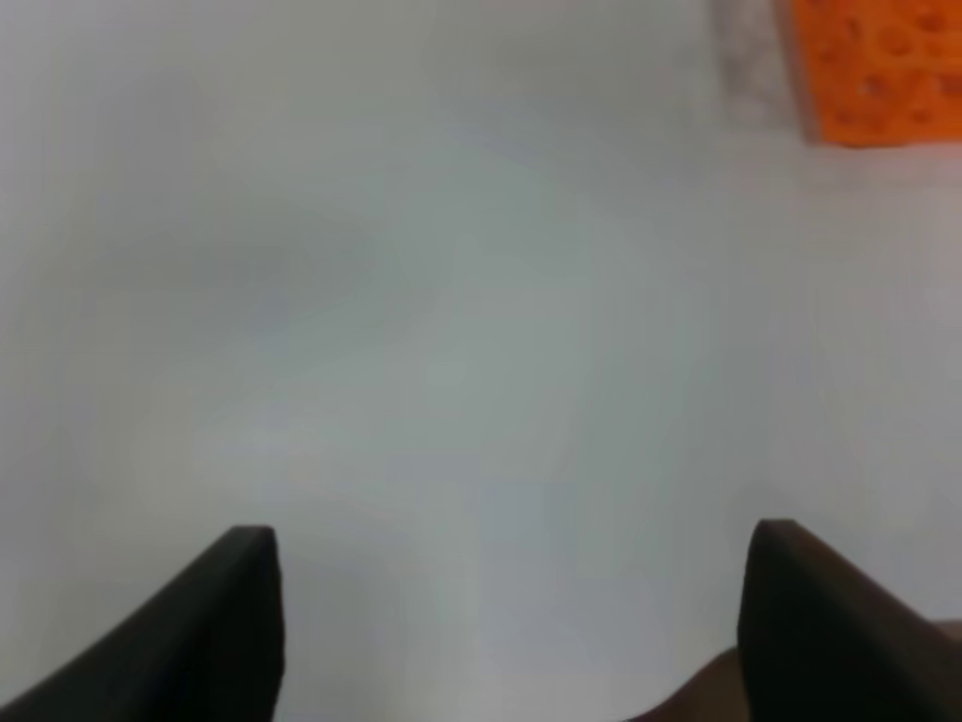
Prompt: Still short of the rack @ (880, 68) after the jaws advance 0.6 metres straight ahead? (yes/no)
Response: no

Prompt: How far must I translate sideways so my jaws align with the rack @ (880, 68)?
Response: 16.2 centimetres to the right

